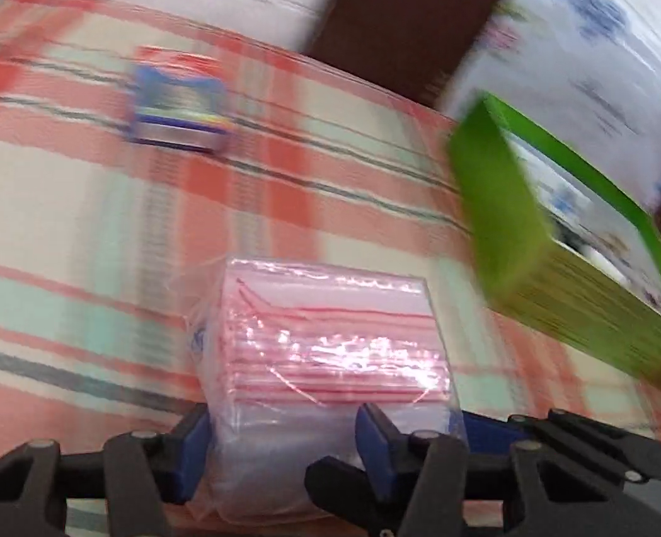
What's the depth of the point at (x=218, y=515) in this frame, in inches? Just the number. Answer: 5.2
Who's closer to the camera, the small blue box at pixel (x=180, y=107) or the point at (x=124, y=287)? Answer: point at (x=124, y=287)
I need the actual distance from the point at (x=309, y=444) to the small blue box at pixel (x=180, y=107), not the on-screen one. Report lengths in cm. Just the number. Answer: 20.1
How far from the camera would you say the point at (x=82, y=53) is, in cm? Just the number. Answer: 27.4
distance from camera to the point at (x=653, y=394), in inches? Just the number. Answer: 13.8
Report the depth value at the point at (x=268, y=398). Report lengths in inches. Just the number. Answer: 5.2
